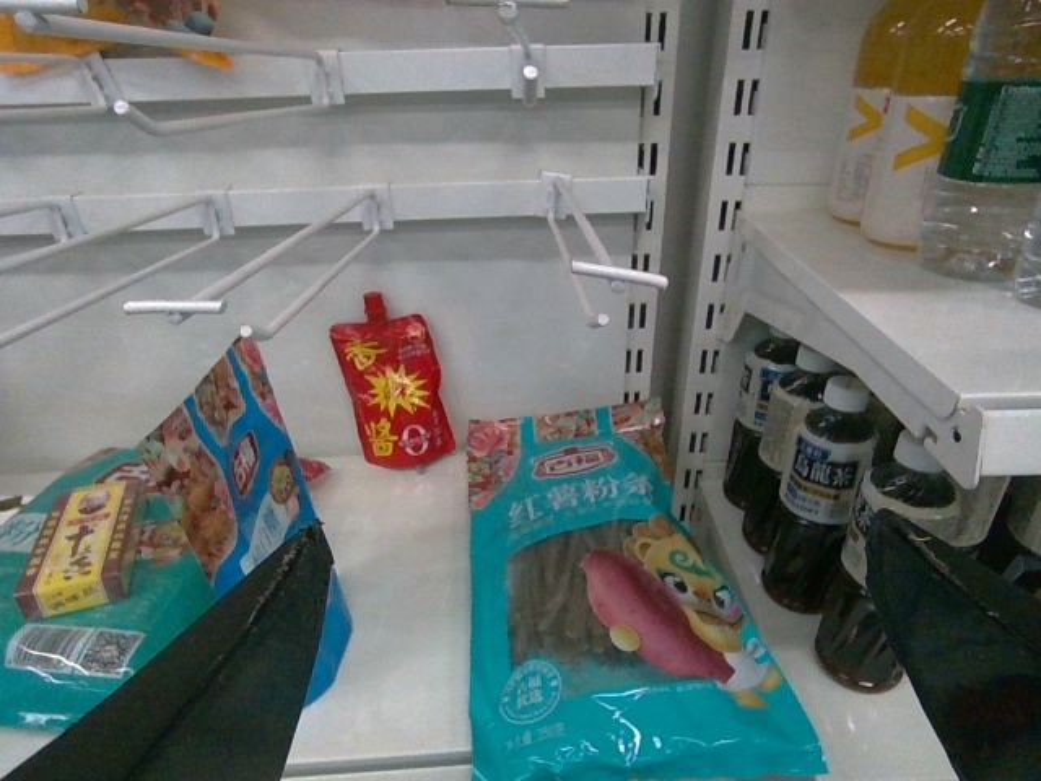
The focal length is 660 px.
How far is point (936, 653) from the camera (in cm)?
8.6
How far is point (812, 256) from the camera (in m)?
0.471
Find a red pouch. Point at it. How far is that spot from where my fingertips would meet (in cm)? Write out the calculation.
Where the fingertips would meet: at (590, 555), depth ≈ 10.0 cm
Red pouch: at (391, 391), depth ≈ 64.2 cm
Forward = object depth − fingertip depth = 64.2 − 10.0 = 54.2 cm
Right of the fingertips ≈ -14.8 cm
Down from the fingertips ≈ -3.8 cm
Distance = √(forward² + right² + down²) = √(54.2² + (-14.8)² + (-3.8)²) = 56.3 cm
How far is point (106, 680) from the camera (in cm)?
39.9
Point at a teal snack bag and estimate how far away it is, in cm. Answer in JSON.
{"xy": [627, 612], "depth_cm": 43.7}
